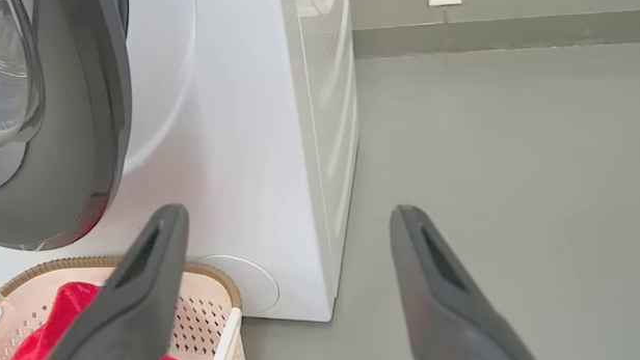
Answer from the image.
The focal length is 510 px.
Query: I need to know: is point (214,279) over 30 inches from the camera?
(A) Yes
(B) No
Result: B
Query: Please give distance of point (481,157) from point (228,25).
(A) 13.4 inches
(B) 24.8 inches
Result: B
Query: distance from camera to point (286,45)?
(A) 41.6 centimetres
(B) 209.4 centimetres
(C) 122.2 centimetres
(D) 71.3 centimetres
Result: A
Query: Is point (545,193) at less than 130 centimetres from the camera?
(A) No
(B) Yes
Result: B
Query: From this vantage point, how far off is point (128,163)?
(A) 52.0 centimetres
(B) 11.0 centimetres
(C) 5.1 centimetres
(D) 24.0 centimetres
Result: A
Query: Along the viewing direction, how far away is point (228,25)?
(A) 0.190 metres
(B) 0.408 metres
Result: B
